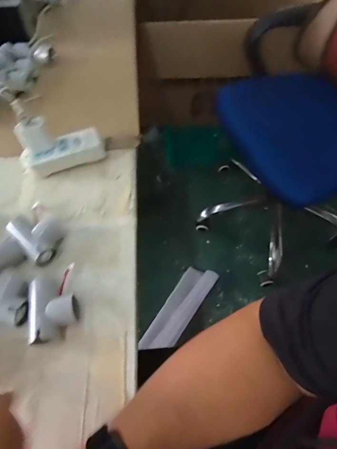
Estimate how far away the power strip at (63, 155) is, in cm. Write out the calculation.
Edges: (23, 164), (102, 139)
Real size ≈ 13.4 cm
Size in the image = √((102 − 23)² + (164 − 139)²) = 83 px
Focal length ≈ 300 px
Distance = focal length × real size / size in the image = 300 × 13.4 / 83 = 48.4 cm
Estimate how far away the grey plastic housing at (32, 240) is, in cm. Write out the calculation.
Edges: (0, 245), (59, 244)
Real size ≈ 8.3 cm
Size in the image = √((59 − 0)² + (245 − 244)²) = 59 px
Distance = focal length × real size / size in the image = 300 × 8.3 / 59 = 42.2 cm
